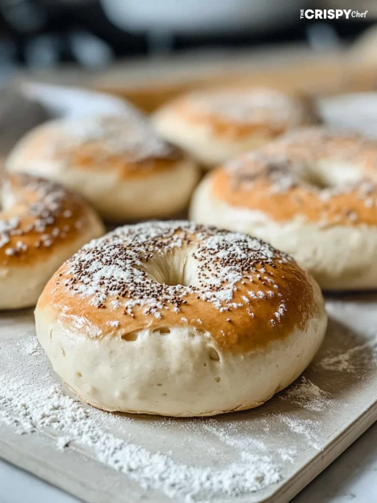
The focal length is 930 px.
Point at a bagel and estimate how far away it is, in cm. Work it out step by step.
Pixel: (180, 321)
Edges: (37, 321), (325, 319)
Span in the image = sqrt((325 - 37)**2 + (321 - 319)**2) = 288 px
Real span ~ 10.5 cm
Distance from the camera = focal length * real span / span in the image = 930 * 10.5 / 288 = 33.9 cm
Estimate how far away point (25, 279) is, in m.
0.404
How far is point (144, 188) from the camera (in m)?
0.494
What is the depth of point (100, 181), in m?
0.489
